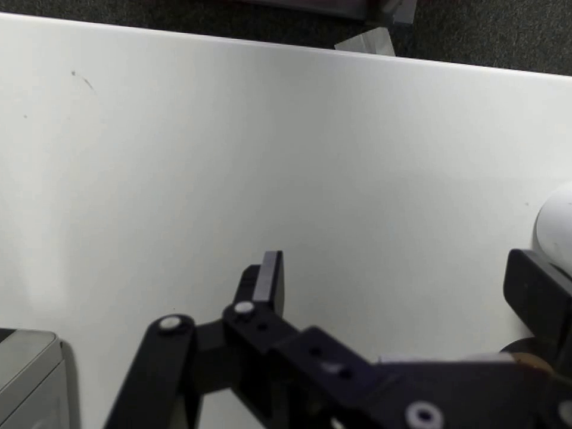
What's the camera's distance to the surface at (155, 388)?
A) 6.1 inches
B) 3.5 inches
B)
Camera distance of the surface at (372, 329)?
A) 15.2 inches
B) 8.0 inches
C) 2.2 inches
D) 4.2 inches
A)
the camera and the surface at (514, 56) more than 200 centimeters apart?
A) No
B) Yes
A)
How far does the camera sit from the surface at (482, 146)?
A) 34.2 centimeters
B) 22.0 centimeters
A)
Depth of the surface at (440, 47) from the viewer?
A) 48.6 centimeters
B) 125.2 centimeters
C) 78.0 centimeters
B)
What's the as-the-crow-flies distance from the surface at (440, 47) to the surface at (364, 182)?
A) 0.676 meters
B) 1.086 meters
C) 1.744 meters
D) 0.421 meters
B)
